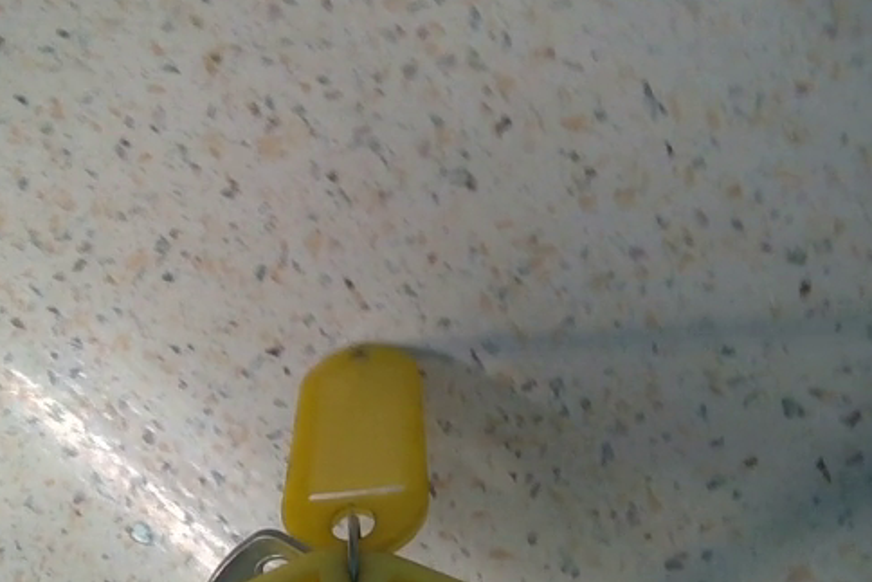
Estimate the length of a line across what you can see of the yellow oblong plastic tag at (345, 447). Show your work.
Physical size: about 2.1 cm
Edge pixels: (292, 447), (424, 447)
Apparent size = 424 - 292 = 132 px
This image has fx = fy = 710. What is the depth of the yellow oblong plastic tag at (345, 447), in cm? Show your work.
Distance = focal length * physical size / apparent size = 710 * 2.1 / 132 = 11.3 cm
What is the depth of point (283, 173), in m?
0.14
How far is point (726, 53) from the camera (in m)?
0.12
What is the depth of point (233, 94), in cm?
13.7
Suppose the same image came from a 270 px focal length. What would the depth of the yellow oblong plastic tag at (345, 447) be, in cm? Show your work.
Distance = focal length * physical size / apparent size = 270 * 2.1 / 132 = 4.3 cm
